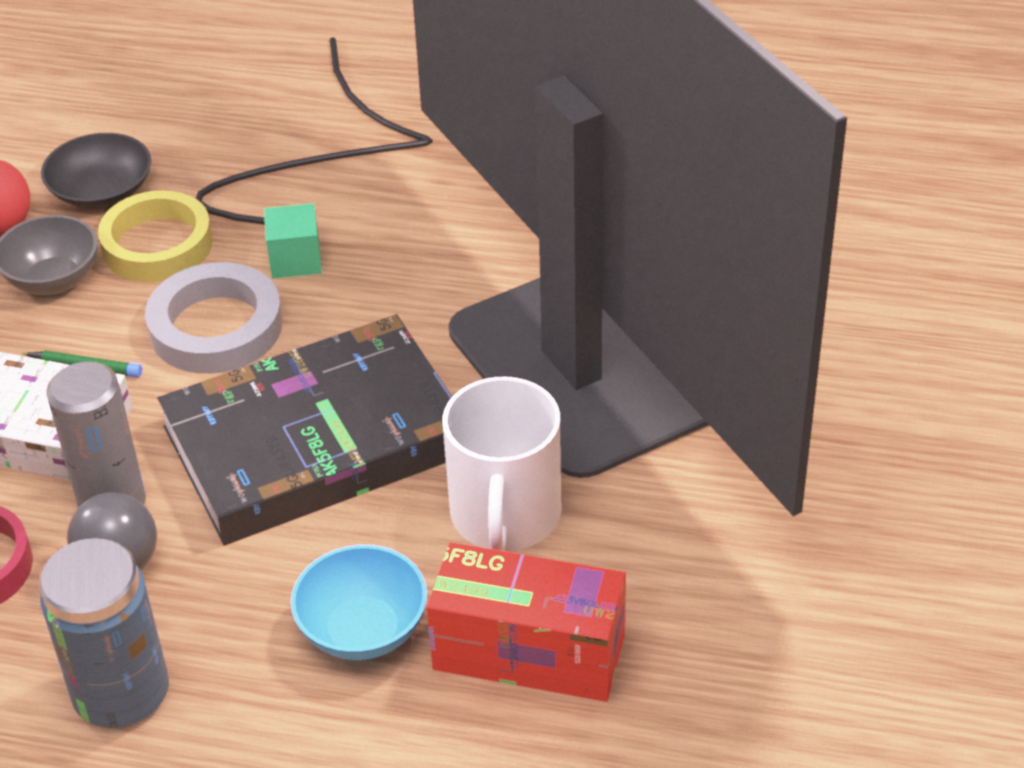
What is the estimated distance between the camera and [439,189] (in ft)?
5.846

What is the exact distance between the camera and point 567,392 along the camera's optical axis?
1.575 m

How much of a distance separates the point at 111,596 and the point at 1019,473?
705mm

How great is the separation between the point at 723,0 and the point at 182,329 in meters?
0.693

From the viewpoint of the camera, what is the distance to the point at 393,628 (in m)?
1.415

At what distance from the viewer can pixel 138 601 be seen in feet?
4.262

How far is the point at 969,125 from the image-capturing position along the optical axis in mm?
1826

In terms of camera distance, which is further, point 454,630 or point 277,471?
point 277,471

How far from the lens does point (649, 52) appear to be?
1.300 m

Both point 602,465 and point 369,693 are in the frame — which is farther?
point 602,465

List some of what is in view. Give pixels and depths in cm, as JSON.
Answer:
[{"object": "bowl", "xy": [47, 254], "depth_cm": 172.3}]

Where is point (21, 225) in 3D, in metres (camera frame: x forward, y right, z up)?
(1.709, -0.434, 0.140)

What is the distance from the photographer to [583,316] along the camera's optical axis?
152.3cm

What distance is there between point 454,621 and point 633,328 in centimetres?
28.9

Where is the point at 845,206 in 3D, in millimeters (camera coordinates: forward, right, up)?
(1747, 302, 161)

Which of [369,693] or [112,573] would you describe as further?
[369,693]

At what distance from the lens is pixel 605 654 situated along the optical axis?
4.358ft

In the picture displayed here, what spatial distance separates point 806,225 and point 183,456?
579 millimetres
